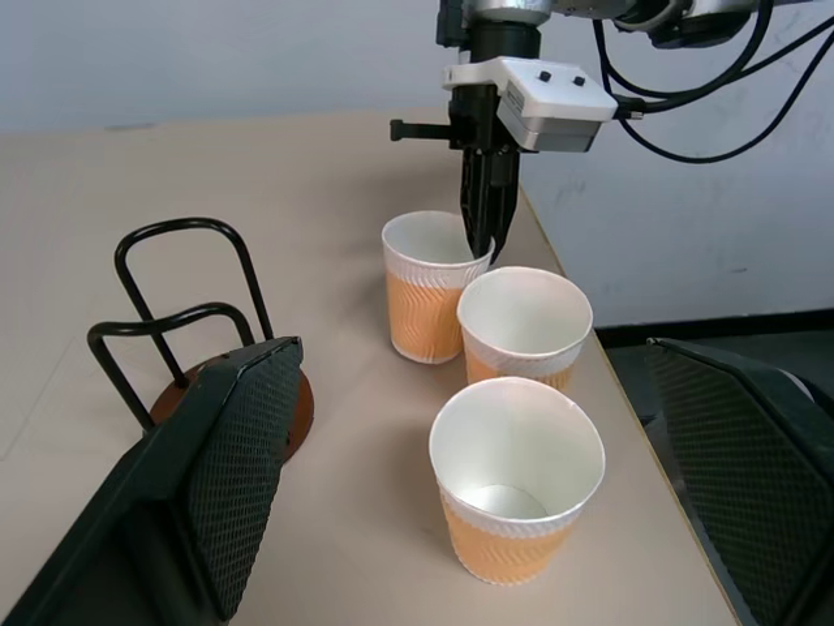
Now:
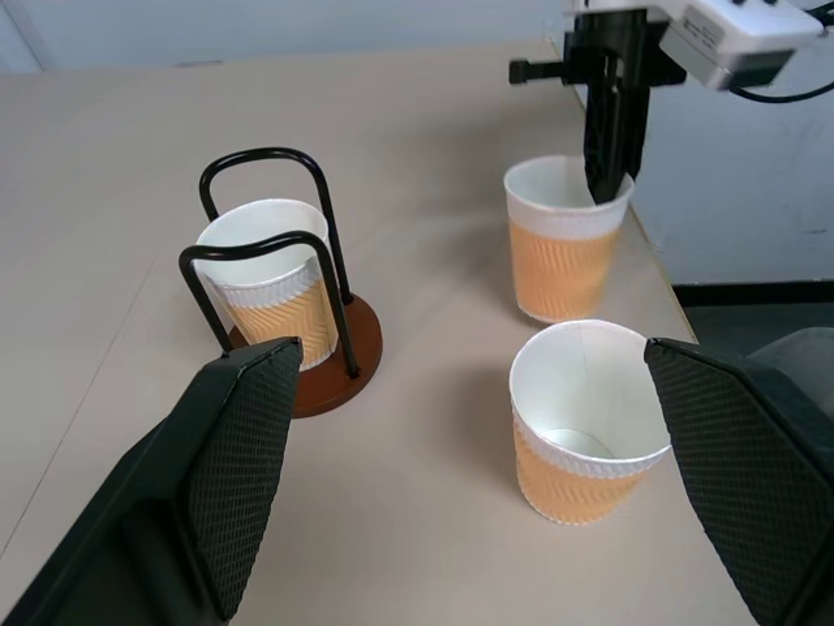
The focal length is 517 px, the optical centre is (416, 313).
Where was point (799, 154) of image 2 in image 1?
[714, 201]
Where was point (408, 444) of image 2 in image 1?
[340, 511]
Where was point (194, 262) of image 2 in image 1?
[104, 339]
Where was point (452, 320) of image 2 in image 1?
[385, 379]
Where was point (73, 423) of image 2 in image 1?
out of view
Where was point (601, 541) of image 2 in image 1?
[537, 600]
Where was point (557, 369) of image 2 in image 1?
[481, 427]
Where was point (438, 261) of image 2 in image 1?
[371, 320]
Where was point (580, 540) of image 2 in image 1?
[517, 601]
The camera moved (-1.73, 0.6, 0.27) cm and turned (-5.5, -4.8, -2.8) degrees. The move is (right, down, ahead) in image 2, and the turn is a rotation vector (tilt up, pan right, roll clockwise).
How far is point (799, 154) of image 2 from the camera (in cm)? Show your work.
In image 1: (714, 201)
Lens distortion: small
Corrected for the turn = (714, 201) rotated by (5.5, 4.8, 2.8) degrees = (790, 157)
Disparity in x = 790 - 799 = -9 px, too small to triangulate
Estimated depth ≈ 94.0 cm
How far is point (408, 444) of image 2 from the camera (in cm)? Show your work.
In image 1: (340, 511)
Lens distortion: small
Corrected for the turn = (340, 511) rotated by (5.5, 4.8, 2.8) degrees = (377, 452)
Disparity in x = 377 - 408 = -31 px
Pixels from centre = 377 - 416 = -39 px
Depth = (focal length × move right - pixels from centre × move ahead) / disparity = (517 × (-1.73) - (-39) × 0.27) / (-31) = (-894.41 - (-10.53)) / (-31) = -883.88 / (-31) = 28.5 cm
